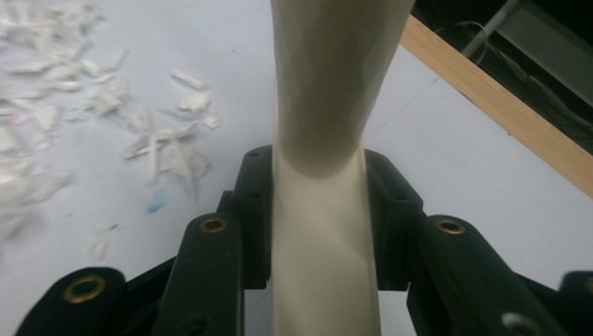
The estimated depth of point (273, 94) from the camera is 0.240 m.
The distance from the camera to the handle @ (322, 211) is 0.088 m.
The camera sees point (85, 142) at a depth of 0.181 m.
